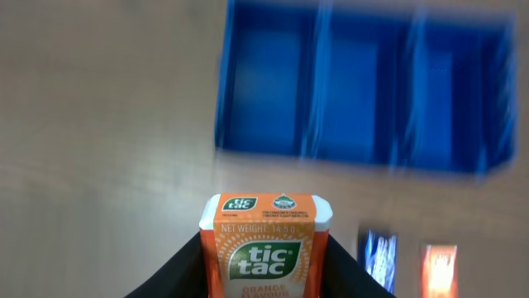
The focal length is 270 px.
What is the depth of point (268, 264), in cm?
7.2
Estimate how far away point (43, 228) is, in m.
0.300
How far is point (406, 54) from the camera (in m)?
0.271
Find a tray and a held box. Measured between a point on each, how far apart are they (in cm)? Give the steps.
Tray: at (363, 98), depth ≈ 33.6 cm
Held box: at (266, 240), depth ≈ 6.9 cm
Gap across the image ≈ 15.6 cm
Depth gap = 33.6 - 6.9 = 26.7 cm
Total distance = √(gap across the image² + depth gap²) = √(15.6² + 26.7²) = 30.9 cm
